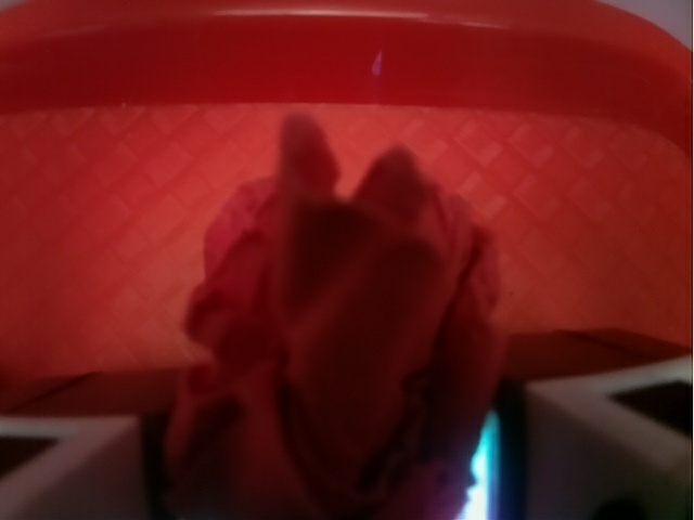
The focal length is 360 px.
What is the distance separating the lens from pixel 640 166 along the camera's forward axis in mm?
64

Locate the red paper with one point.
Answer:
[347,359]
